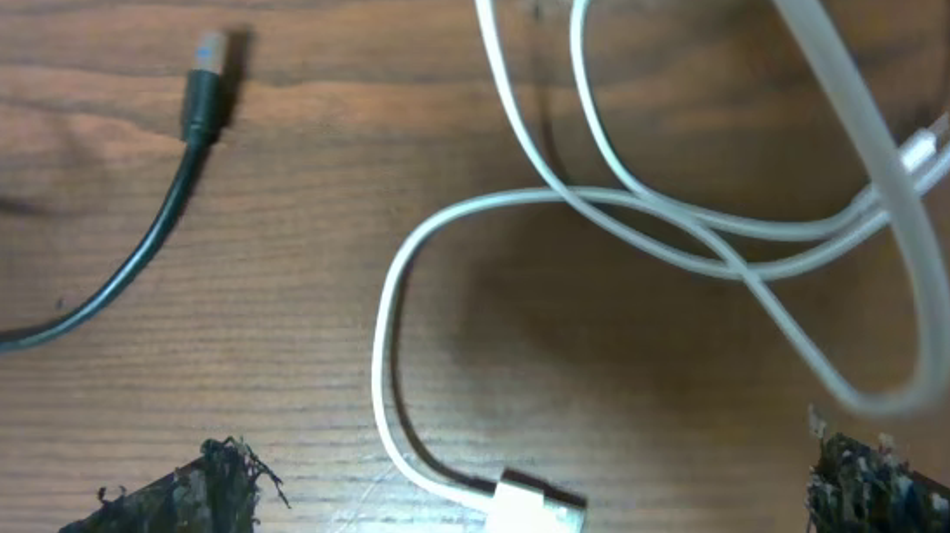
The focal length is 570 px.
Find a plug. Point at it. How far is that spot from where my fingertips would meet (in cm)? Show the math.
Where the fingertips would meet: pixel (518, 497), depth ≈ 9.5 cm
Plug: pixel (537, 513), depth ≈ 15.9 cm
Ahead = object depth - fingertip depth = 15.9 - 9.5 = 6.4 cm
Right of the fingertips ≈ 0.5 cm
Down from the fingertips ≈ 2.8 cm
Straight-line distance = √(ahead² + right² + down²) = √(6.4² + 0.5² + 2.8²) = 7.0 cm
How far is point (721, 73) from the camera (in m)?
0.166
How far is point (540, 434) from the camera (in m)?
0.162
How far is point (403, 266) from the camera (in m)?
0.170
